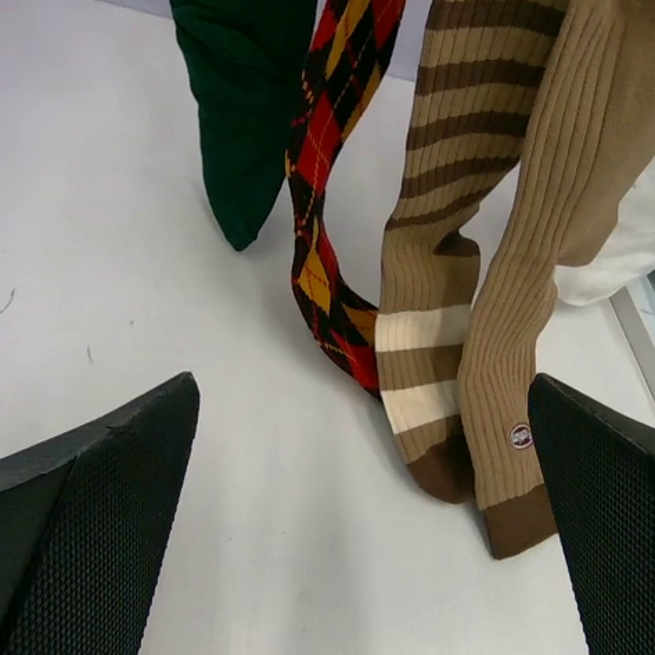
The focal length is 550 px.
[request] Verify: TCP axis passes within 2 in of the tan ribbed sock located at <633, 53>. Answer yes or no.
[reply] no
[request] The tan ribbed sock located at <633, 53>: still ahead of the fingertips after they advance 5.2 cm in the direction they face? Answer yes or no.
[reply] yes
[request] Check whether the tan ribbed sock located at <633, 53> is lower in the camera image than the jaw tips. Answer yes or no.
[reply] no
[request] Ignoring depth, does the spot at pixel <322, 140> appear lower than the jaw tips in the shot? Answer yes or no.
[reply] no
